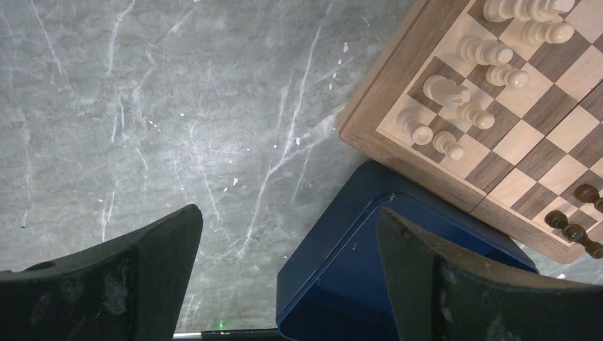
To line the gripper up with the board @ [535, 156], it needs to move 19.8 centimetres to the right.
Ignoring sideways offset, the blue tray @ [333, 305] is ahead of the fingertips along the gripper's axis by 2.4 centimetres.
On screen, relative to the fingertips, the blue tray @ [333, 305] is lower.
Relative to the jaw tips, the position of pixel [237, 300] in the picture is lower.
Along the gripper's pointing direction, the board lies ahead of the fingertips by 8.9 centimetres.
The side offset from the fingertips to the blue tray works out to 4.5 centimetres to the right.
